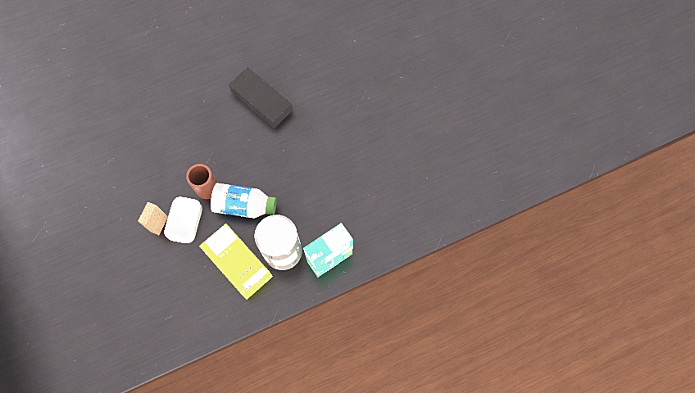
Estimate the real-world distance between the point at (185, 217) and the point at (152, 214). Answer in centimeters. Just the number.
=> 7.1
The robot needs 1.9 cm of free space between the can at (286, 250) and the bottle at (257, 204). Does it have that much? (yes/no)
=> Yes
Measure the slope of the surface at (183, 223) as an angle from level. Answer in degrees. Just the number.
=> 0
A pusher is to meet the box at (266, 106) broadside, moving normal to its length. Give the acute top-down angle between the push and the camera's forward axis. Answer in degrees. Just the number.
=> 42
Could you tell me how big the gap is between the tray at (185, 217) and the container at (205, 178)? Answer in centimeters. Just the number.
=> 1.0
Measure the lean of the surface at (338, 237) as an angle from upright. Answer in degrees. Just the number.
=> 90
